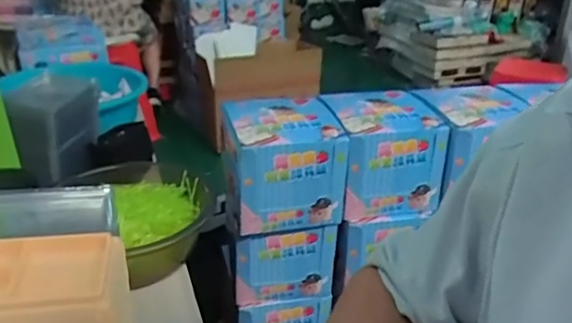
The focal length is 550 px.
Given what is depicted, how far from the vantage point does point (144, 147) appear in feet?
3.008

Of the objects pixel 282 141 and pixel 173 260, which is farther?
pixel 282 141

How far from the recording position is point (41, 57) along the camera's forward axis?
3.725ft

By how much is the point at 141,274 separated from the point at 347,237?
0.301 meters

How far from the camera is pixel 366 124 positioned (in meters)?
0.772

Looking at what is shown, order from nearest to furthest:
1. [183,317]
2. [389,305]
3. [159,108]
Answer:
[389,305] < [183,317] < [159,108]

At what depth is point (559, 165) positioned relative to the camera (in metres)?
0.257

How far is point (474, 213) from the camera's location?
0.313m

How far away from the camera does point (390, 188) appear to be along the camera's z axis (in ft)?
2.584

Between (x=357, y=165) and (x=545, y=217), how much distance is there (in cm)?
49.8

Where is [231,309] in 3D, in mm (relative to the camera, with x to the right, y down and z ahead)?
(-108, 293, 1092)

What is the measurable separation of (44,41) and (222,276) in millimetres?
620

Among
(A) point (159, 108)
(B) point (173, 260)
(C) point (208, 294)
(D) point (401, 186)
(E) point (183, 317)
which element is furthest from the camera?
(A) point (159, 108)

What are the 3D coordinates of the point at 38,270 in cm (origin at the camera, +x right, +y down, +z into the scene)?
(-18.4, 8.1, 40.8)

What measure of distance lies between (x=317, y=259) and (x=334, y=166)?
152mm

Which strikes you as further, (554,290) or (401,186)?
(401,186)

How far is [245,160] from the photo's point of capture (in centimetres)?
69.9

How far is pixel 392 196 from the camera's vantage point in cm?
79.3

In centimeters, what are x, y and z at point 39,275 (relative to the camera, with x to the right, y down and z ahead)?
(-18.4, 8.5, 41.1)

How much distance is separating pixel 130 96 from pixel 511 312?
852 millimetres

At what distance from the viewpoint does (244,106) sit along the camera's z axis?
2.705 feet

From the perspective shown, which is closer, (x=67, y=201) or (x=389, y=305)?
(x=389, y=305)

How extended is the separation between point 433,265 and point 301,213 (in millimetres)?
423
